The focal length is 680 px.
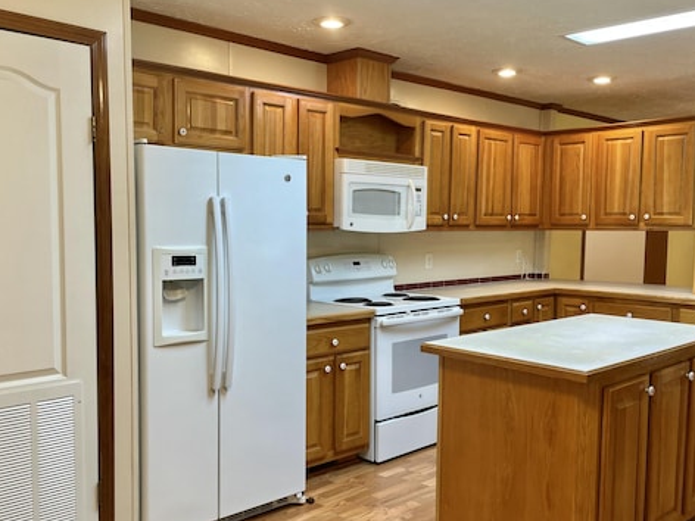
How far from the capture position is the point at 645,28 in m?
3.62

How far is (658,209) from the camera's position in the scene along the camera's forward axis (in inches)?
193

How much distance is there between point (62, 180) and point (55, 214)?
126mm

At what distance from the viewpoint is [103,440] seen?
2634 millimetres

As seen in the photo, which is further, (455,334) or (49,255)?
(455,334)

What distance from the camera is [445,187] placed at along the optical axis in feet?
15.7

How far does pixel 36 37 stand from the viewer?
7.93 ft

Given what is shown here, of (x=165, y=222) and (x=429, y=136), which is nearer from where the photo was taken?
(x=165, y=222)

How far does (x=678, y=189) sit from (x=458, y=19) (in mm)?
2297

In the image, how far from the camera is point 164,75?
329 cm

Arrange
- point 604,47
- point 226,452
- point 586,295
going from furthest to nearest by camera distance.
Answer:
point 586,295, point 604,47, point 226,452

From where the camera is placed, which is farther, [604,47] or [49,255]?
[604,47]

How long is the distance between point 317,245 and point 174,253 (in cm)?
160

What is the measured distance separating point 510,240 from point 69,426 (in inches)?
164

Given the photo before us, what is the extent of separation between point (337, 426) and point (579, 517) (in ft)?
5.30

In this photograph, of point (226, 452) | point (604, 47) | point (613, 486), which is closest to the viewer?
point (613, 486)

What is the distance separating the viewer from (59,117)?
8.13 feet

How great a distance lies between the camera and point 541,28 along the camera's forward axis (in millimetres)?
3639

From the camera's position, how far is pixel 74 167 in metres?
2.52

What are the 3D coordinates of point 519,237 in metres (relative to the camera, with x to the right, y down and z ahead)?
(1.50, -0.20, 5.89)

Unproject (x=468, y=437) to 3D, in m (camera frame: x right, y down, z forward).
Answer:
(0.48, 0.70, 2.64)

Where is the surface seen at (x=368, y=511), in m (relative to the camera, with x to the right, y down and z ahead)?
(0.10, 1.23, 3.27)

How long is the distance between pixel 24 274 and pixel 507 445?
1.86 meters
